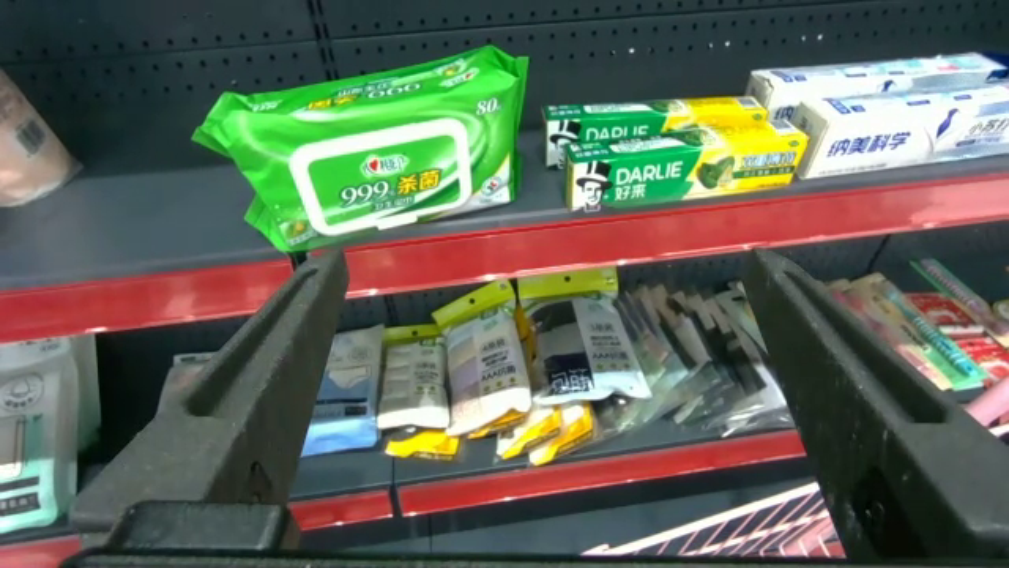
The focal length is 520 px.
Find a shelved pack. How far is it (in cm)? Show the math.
Location: (885, 131)
Opposite edges: (900, 93), (906, 164)
Size in the image = √((906 − 900)² + (164 − 93)²) = 71 px
Physical size ≈ 6.1 cm
Distance = focal length × physical size / size in the image = 520 × 6.1 / 71 = 44.7 cm
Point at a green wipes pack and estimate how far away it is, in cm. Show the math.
Location: (376, 150)
Opposite edges: (244, 175), (517, 125)
Size in the image = √((517 − 244)² + (175 − 125)²) = 278 px
Physical size ≈ 18.9 cm
Distance = focal length × physical size / size in the image = 520 × 18.9 / 278 = 35.4 cm
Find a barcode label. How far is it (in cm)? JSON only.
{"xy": [29, 134], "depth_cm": 42.8}
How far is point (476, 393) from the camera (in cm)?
74.3
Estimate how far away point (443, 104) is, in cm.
34.3
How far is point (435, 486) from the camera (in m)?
0.712
